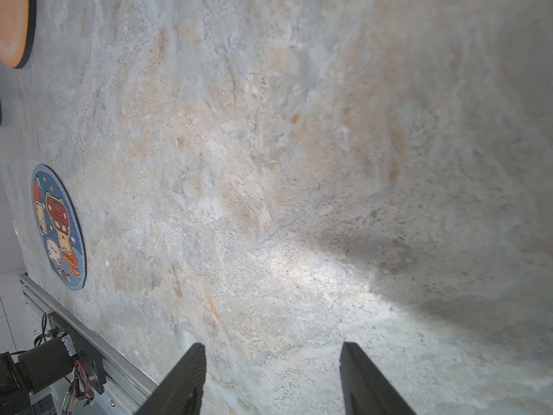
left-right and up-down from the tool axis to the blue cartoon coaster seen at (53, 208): left: 0.33 m, down: 0.06 m
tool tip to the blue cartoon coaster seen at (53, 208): 0.42 m
